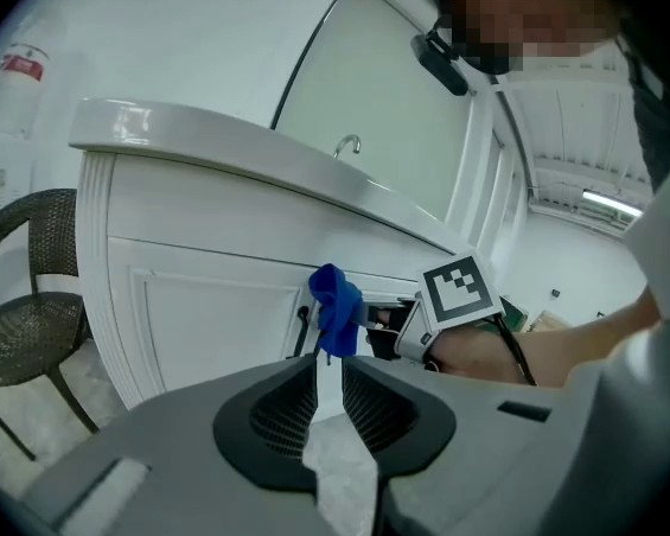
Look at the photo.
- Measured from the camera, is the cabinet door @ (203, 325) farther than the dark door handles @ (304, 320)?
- No
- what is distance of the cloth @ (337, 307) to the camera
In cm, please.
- 23.3 centimetres
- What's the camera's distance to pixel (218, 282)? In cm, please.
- 19.7 centimetres
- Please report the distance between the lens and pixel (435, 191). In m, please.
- 1.321 metres
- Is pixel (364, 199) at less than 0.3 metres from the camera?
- Yes
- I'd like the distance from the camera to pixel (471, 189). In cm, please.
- 140.3 centimetres
